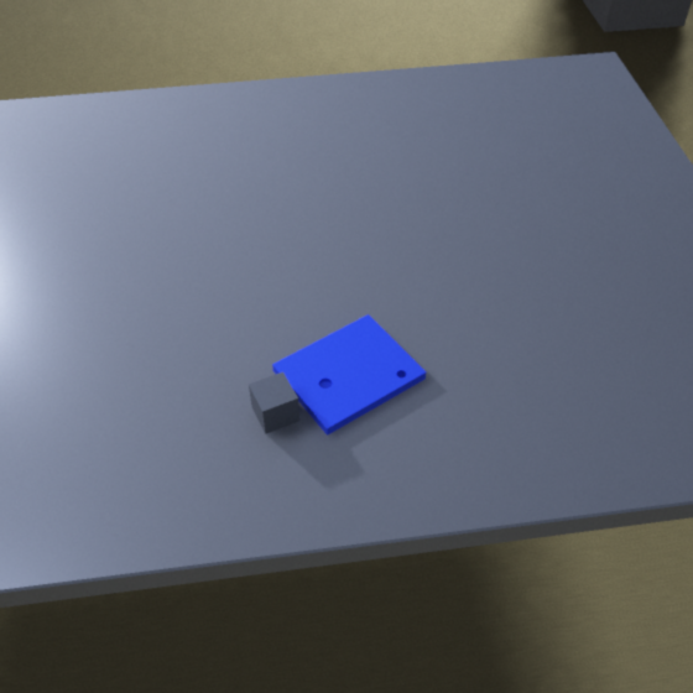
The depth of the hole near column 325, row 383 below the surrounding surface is 0.005 m.
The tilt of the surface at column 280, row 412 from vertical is 1°.
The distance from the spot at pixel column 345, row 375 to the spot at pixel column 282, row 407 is 0.082 m.
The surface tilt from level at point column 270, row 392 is 0°.
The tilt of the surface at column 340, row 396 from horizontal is 0°.
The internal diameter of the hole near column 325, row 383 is 0.013 m.
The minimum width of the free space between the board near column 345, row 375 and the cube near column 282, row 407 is 0.006 m.
